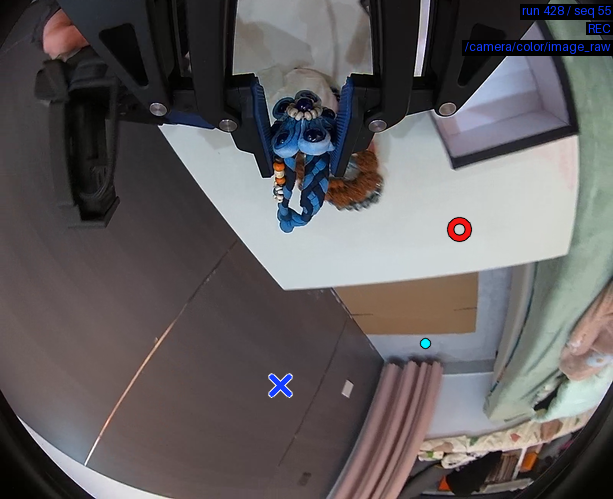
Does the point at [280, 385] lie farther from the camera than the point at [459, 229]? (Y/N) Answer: Y
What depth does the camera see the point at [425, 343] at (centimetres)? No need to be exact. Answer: 116
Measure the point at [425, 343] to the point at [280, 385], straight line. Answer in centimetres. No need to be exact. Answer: 91
